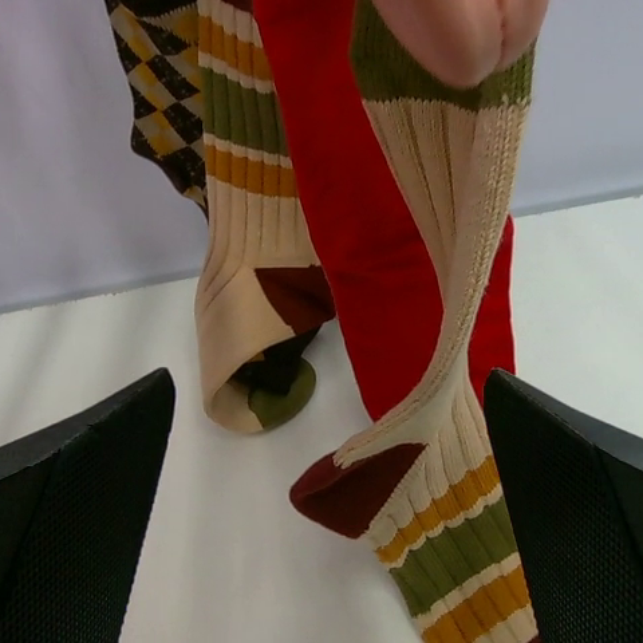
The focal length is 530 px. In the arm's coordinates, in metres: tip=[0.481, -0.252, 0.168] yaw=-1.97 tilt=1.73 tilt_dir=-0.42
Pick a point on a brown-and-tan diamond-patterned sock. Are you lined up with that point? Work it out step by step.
Brown-and-tan diamond-patterned sock: at (158, 94)
Where the gripper would land, going straight down: (368, 599)
Error right in the picture ≈ -0.095 m
Error up in the picture ≈ 0.207 m
Picture right, in the arm's axes = (cos(yaw), sin(yaw)) = (cos(-1.97), sin(-1.97)) = (-0.389, -0.921)
Picture up, in the arm's axes = (-sin(yaw), cos(yaw)) = (0.921, -0.389)
Move = error right * picture right + error up * picture up = -0.095 * (-0.389, -0.921) + 0.207 * (0.921, -0.389) = (0.228, 0.007) m
New position = tip + move = (0.481, -0.252) + (0.228, 0.007) = (0.709, -0.245) m
Length of the move = sqrt(0.228^2 + 0.007^2) = 0.228 m
Lined up (within 0.02 m)? 0.228 >= 0.02, so no
